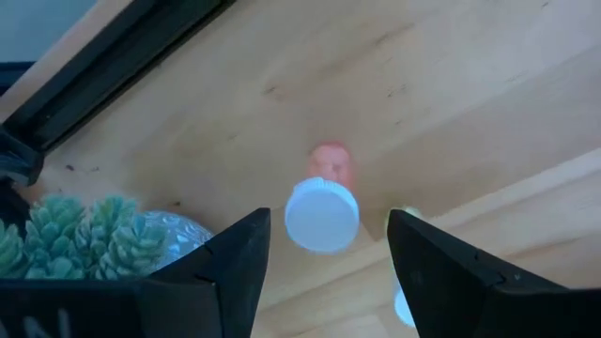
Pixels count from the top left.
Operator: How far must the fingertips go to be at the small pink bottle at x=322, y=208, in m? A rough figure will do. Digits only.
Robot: 0.01
